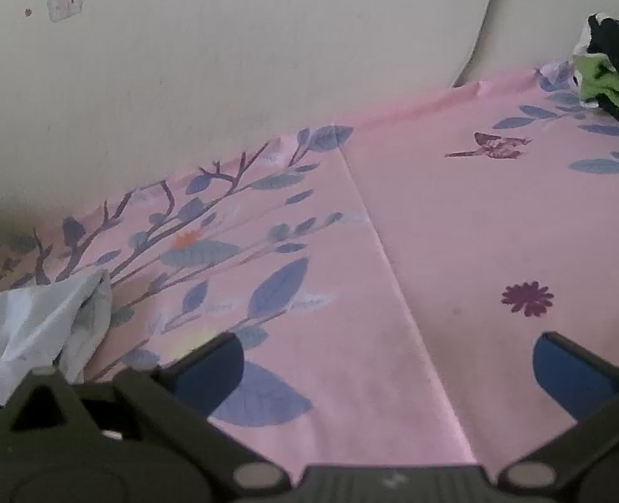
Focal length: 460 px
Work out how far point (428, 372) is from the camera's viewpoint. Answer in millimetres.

The range from the camera to point (428, 372) is 193 mm.

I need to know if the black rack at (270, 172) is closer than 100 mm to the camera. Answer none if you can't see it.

none

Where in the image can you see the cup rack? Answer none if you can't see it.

none

